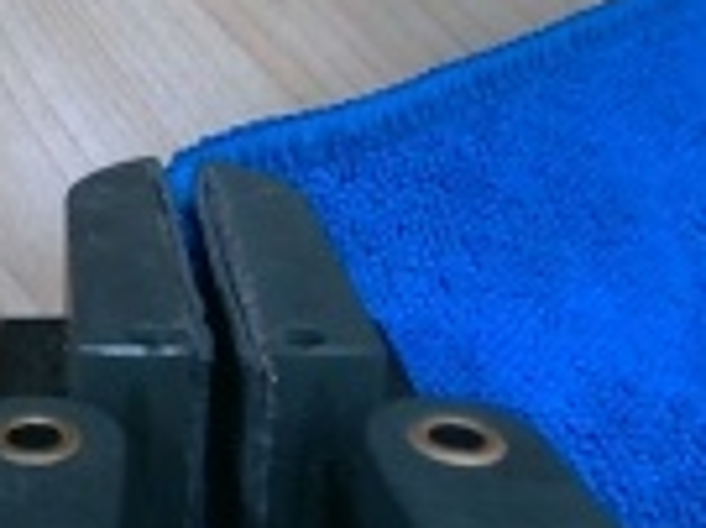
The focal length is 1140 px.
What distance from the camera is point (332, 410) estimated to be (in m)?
0.079

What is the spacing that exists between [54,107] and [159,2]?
0.036 metres

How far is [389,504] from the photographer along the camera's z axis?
69mm

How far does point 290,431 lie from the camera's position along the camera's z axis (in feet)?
0.255

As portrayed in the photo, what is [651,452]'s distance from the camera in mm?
189

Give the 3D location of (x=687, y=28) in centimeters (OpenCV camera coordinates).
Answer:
(6.1, -4.5, 23.3)

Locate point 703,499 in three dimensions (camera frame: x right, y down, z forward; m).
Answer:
(0.049, 0.034, 0.186)

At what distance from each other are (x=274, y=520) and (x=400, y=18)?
7.04 inches

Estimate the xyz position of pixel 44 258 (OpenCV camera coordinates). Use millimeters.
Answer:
(-55, -1, 200)

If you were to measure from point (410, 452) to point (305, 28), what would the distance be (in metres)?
0.177

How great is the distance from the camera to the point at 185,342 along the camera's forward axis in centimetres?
7.8

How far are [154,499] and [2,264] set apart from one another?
0.131 meters

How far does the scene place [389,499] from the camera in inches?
2.71

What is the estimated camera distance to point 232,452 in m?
0.082

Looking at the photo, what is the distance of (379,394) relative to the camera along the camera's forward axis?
0.080 m

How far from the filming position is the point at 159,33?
23.3cm
